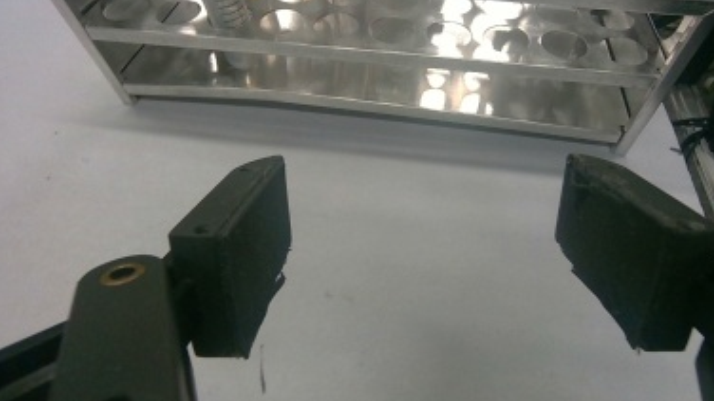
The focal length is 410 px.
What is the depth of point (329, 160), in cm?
18.3
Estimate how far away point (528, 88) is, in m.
0.172
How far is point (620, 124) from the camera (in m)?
0.173
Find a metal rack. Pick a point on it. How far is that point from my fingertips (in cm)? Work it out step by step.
Where the fingertips would meet: at (426, 217), depth ≈ 11.2 cm
Metal rack: at (519, 44), depth ≈ 15.2 cm
Forward = object depth - fingertip depth = 15.2 - 11.2 = 4.0 cm
Right of the fingertips ≈ 3.8 cm
Down from the fingertips ≈ -6.1 cm
Distance = √(forward² + right² + down²) = √(4.0² + 3.8² + (-6.1)²) = 8.2 cm
